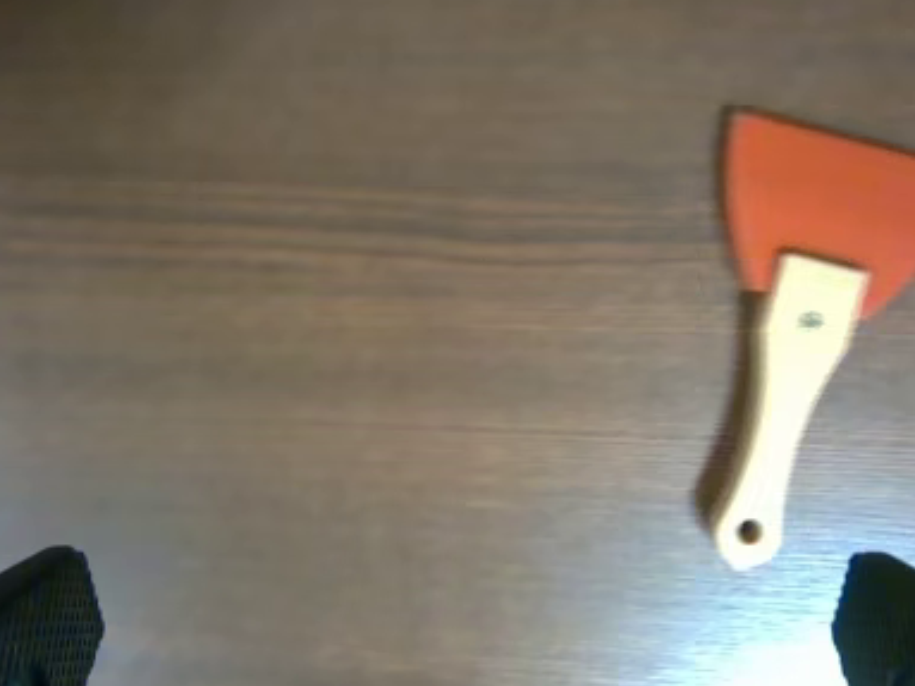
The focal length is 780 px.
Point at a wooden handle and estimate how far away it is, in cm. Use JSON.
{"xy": [808, 326], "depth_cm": 31.1}
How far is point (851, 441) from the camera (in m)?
0.326
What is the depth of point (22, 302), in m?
0.347
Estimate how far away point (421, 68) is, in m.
0.334
